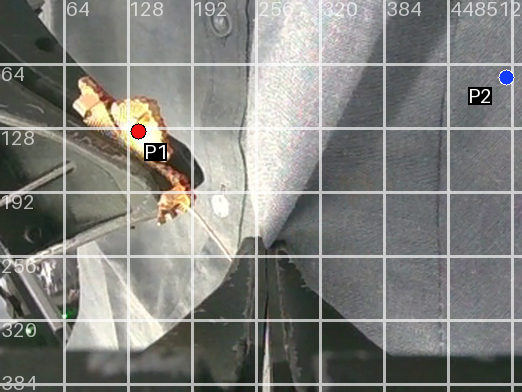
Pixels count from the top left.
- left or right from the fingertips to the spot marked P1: Left
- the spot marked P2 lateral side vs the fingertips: Right
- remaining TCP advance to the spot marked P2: 3 cm
